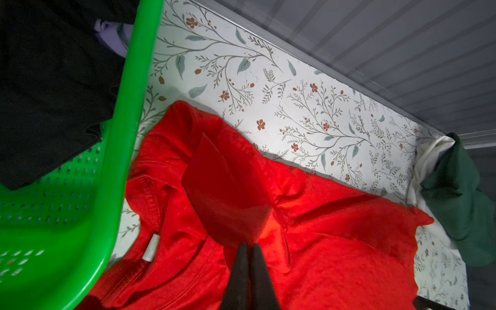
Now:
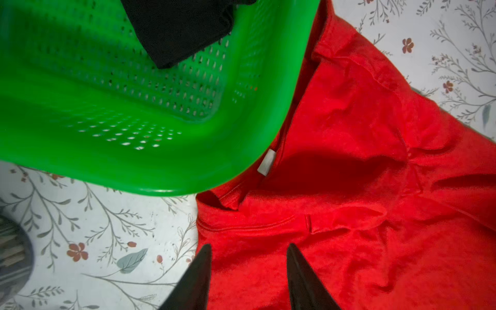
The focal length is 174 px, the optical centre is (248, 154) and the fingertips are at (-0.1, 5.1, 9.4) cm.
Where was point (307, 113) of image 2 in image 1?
[179, 196]
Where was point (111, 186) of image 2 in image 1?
out of view
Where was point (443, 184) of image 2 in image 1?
[302, 219]
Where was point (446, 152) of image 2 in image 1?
[300, 195]
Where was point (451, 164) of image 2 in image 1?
[305, 203]
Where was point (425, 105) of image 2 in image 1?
[276, 165]
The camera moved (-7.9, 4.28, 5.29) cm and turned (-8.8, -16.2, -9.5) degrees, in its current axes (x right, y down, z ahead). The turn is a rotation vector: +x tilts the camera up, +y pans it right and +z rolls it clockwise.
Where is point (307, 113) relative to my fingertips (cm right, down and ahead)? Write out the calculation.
In image 1: (179, 196)
Lens distortion: small
Corrected for the turn = (179, 196) rotated by (8.8, 16.2, 9.5) degrees = (229, 160)
Parallax in x = 229 - 307 = -78 px
Pixels from centre = 229 - 248 = -19 px
Depth = (focal length * move right - pixels from centre * move ahead) / parallax = (174 * (-7.9) - (-19) * 5.29) / (-78) = (-1374.6 - (-100.51)) / (-78) = -1274.09 / (-78) = 16.3 cm
Right of the camera = (x - centre x) * depth / focal length = (307 - 248) * 16.3 / 174 = 5.5 cm
Down from the camera = (y - centre y) * depth / focal length = (113 - 154) * 16.3 / 174 = -3.8 cm
From the fingertips = (right, down, depth) - fingertips = (5.5, -3.8, 16.3) - (-0.1, 5.1, 9.4) = (5.6, -8.9, 6.9) cm
If I closed now, would that point be between the fingertips? no
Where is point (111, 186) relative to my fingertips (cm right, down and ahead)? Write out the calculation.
In image 1: out of view, so can't triangulate
Depth by eye ~ 8.2 cm
Right of the camera = (x - centre x) * depth / focal length = (111 - 248) * 8.2 / 174 = -6.5 cm
Down from the camera = (y - centre y) * depth / focal length = (186 - 154) * 8.2 / 174 = 1.5 cm
From the fingertips = (right, down, depth) - fingertips = (-6.5, 1.5, 8.2) - (-0.1, 5.1, 9.4) = (-6.4, -3.6, -1.2) cm
If I closed now, would that point be between the fingertips? no
